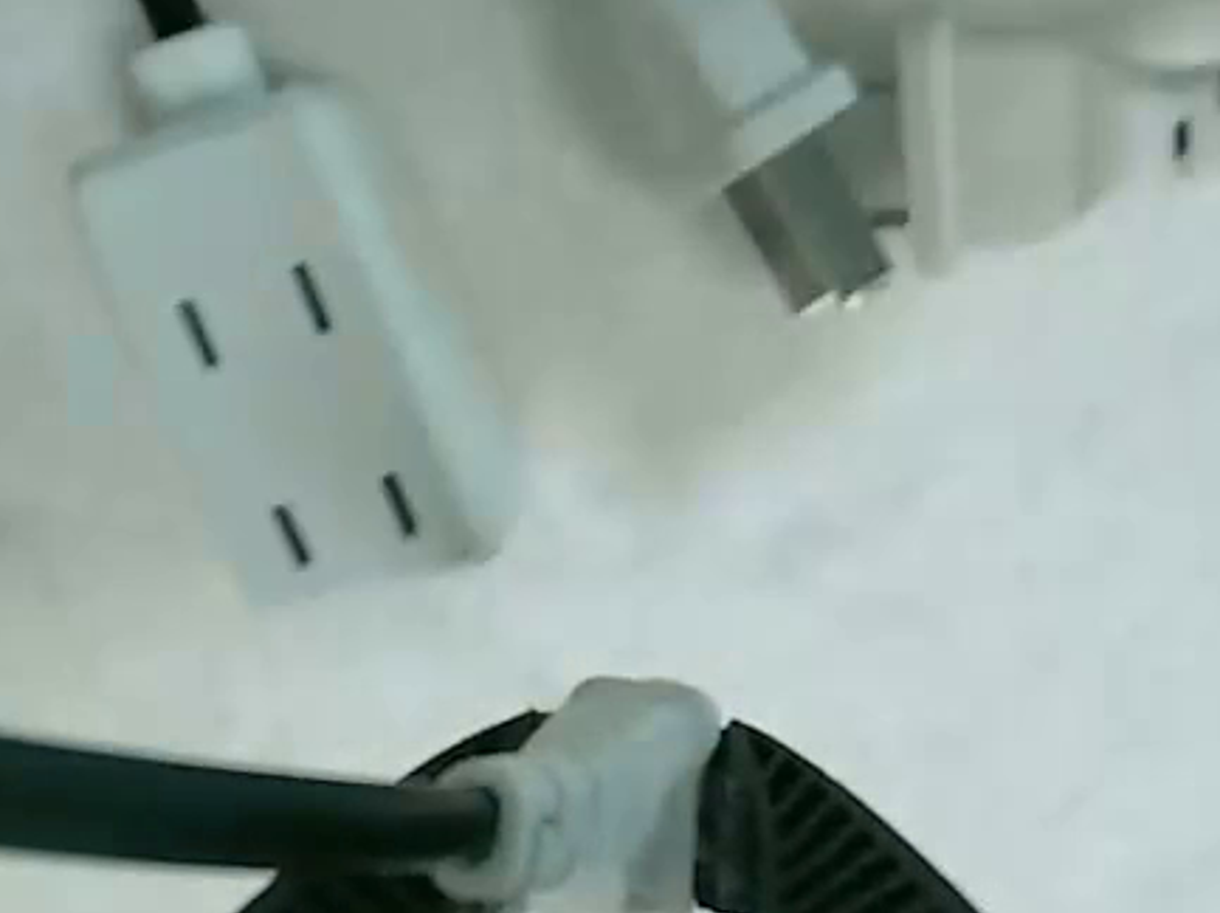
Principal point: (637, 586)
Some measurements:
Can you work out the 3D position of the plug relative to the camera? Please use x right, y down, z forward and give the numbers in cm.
(-0.2, 2.1, 11.9)
